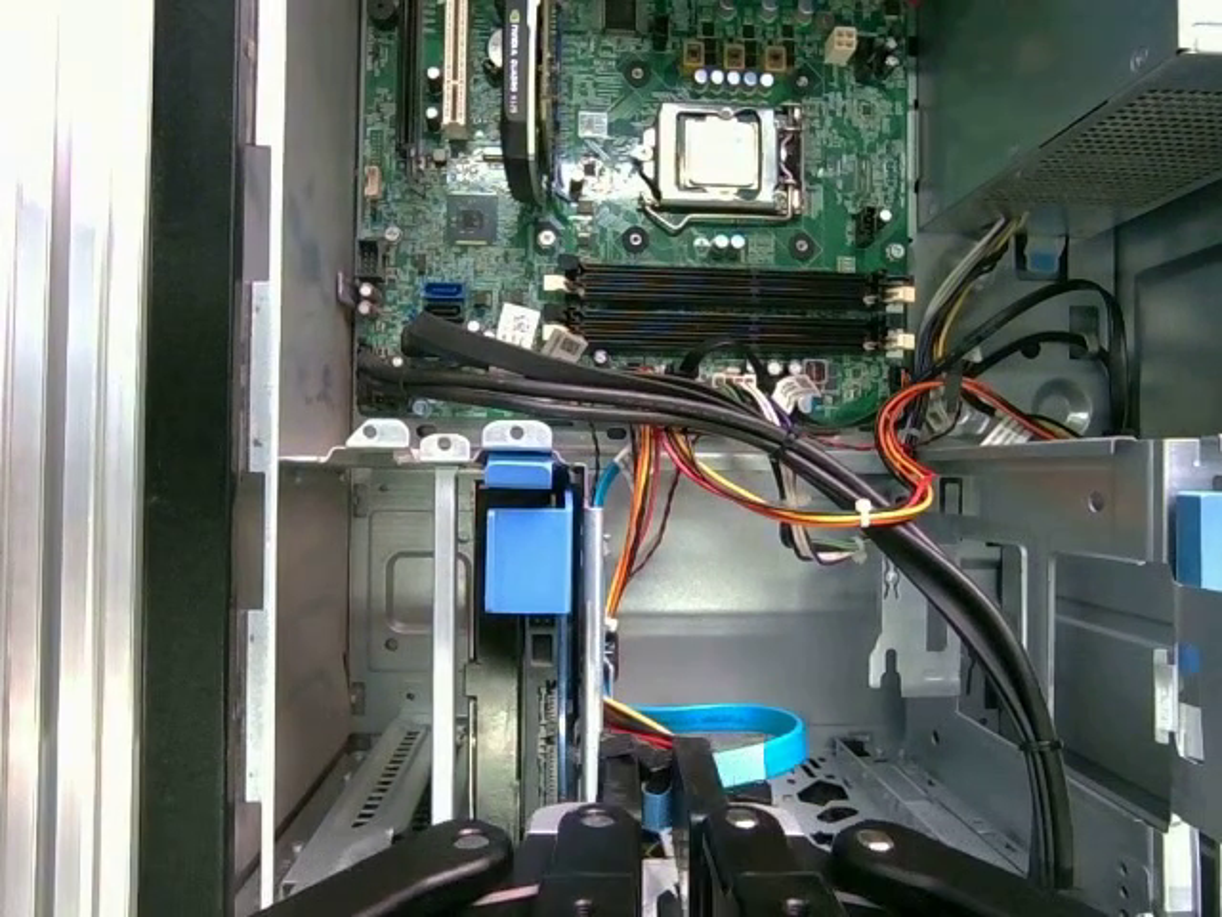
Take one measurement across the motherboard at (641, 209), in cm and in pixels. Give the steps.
True span ≈ 24.3 cm
Opposite edges: (359, 205), (905, 213)
Apparent span = √((905 - 359)² + (213 - 205)²) = 546 px
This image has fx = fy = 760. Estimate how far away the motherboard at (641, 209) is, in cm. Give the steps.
Distance = focal length × true span / apparent span = 760 × 24.3 / 546 = 33.8 cm
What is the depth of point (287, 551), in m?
0.252
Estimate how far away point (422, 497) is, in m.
0.337
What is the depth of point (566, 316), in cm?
31.6
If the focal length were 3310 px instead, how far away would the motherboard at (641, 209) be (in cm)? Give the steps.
Distance = focal length × true span / apparent span = 3310 × 24.3 / 546 = 147.3 cm
